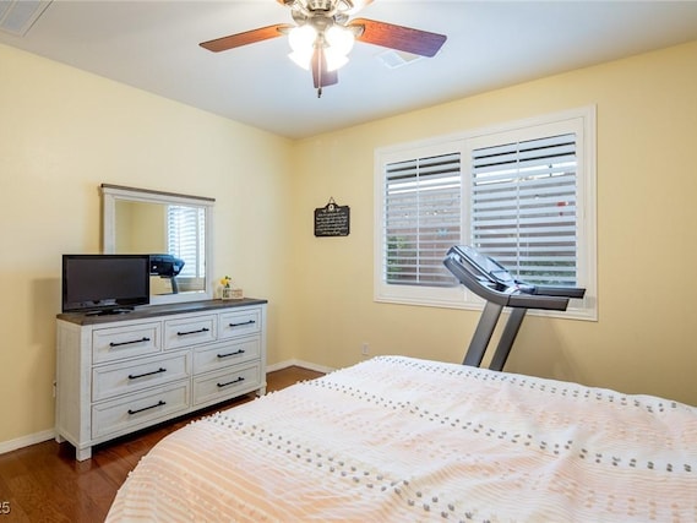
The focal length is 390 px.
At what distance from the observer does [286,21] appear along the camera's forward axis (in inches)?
86.8

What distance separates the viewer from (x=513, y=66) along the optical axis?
2800 millimetres

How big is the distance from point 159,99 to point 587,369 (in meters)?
3.96

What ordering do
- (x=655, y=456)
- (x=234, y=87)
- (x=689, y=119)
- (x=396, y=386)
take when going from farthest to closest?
(x=234, y=87) → (x=689, y=119) → (x=396, y=386) → (x=655, y=456)

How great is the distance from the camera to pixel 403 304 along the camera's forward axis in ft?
12.1

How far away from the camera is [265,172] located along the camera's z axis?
13.7 ft

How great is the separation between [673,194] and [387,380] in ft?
7.39

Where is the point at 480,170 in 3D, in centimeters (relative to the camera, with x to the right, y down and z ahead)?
(111, -76, 329)

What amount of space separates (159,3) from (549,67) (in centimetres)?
257

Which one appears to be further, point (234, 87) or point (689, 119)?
point (234, 87)

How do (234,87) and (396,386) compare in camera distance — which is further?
(234,87)

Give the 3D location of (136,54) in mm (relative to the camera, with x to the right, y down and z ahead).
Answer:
(-1424, -1389, 2534)

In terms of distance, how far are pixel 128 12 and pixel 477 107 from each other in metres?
2.60

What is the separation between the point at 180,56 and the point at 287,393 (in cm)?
234

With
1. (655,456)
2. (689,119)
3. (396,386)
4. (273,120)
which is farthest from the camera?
(273,120)

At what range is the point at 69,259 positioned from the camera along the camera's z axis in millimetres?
2439

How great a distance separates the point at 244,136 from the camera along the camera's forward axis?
3930mm

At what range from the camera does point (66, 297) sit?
2429 millimetres

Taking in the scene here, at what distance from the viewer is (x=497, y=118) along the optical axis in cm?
320

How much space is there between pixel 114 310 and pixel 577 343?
10.9 feet

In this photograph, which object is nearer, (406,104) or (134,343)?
(134,343)

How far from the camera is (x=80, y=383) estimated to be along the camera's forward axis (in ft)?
7.63

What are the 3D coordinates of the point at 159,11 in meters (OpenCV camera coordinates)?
(-1.05, -1.38, 2.10)
